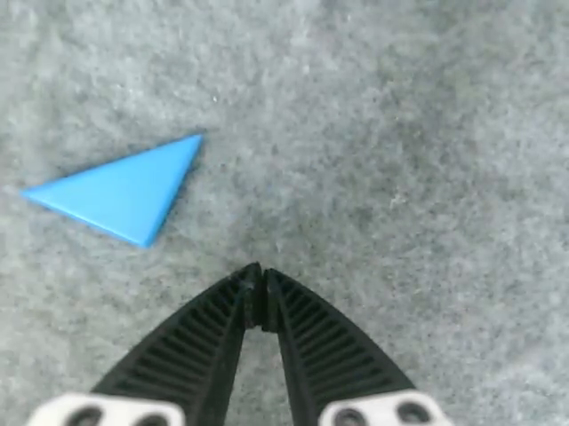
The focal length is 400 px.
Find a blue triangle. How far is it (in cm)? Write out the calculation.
Pixel: (121, 192)
Edge pixels: (111, 162), (138, 246)
Apparent size = sqrt((138 - 111)^2 + (246 - 162)^2) = 88 px
Real size ≈ 2.3 cm
Distance from the camera = focal length * real size / apparent size = 400 * 2.3 / 88 = 10.5 cm
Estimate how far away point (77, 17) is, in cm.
10.7
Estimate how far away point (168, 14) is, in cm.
10.9
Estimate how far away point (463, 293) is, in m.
0.129
